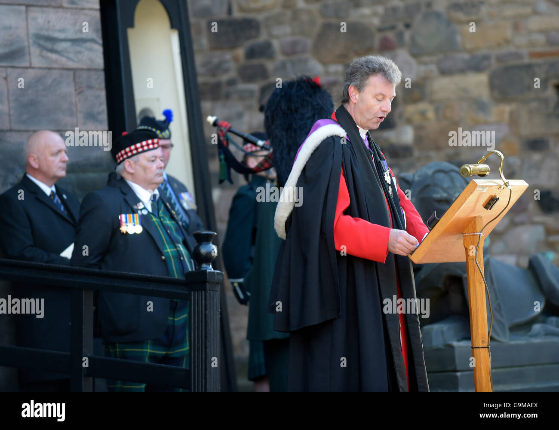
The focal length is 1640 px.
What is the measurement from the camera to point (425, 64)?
51.9 ft

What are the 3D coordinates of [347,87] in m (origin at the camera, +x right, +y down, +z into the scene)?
(0.27, -0.51, 6.56)

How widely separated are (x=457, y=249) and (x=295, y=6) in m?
11.0

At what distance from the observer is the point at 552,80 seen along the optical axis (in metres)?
15.1

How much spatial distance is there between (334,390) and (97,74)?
14.4 ft

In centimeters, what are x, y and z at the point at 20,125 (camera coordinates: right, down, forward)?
(-147, -51, 934)

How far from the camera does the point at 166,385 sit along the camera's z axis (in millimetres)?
6484

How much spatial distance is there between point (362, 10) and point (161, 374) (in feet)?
33.2

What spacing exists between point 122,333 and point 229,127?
3.07 metres

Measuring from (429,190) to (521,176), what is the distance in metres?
6.07

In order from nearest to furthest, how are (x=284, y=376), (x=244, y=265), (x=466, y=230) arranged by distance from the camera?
(x=466, y=230) → (x=284, y=376) → (x=244, y=265)

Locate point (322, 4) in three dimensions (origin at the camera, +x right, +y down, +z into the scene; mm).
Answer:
(430, -2112, 16516)

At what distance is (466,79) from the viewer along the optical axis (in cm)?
1557

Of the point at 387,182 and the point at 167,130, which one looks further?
the point at 167,130

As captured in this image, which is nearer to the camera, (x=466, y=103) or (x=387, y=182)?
(x=387, y=182)

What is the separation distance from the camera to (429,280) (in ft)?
29.6

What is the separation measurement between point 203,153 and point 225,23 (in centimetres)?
558

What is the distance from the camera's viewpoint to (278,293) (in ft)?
20.5

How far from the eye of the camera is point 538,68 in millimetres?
15164

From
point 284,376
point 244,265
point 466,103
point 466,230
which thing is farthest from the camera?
point 466,103

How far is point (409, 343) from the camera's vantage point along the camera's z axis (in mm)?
6348

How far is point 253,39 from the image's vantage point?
16953mm

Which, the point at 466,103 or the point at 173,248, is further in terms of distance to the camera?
the point at 466,103
